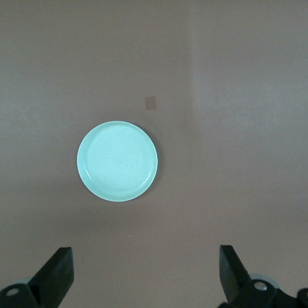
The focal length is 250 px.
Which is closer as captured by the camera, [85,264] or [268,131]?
[268,131]

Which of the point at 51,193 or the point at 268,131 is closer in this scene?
the point at 268,131

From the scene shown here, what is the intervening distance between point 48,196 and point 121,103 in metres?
0.282

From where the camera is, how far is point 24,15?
57.6 centimetres

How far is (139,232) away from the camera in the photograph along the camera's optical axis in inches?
23.38

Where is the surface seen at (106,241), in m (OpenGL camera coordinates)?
(-0.115, -0.211, -0.600)

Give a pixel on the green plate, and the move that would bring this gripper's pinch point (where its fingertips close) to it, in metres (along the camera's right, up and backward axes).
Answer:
[117,161], offset (-0.081, 0.047, -0.421)

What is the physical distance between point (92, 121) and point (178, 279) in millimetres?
432

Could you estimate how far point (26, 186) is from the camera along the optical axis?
0.601 meters

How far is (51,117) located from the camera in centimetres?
58.7

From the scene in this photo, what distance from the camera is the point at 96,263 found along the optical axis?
1.982 feet

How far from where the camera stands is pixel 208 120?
56.9 centimetres

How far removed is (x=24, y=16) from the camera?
57.6cm

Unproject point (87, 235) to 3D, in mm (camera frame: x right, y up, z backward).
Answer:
(-160, -197, -601)

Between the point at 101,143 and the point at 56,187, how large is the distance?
6.00 inches

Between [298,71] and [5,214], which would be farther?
[5,214]

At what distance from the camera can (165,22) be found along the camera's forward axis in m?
0.560

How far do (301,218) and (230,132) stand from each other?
0.266m
